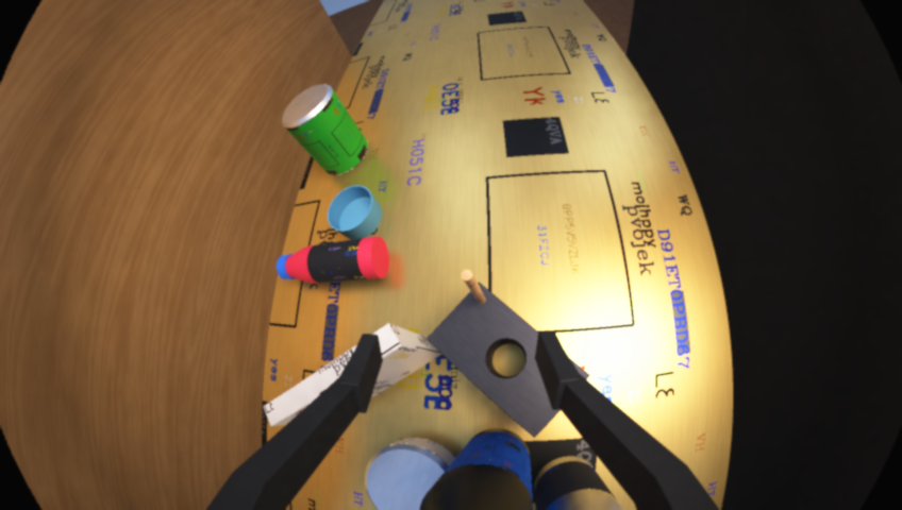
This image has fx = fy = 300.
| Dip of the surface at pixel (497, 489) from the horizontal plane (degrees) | 65 |
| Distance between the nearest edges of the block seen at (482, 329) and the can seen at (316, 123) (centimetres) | 25 |
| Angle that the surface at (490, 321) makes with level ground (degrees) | 0 |
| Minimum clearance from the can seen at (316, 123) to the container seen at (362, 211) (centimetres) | 5 |
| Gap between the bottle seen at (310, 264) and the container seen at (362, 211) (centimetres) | 1 |
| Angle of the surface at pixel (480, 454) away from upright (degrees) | 0 |
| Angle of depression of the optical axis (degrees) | 65 |
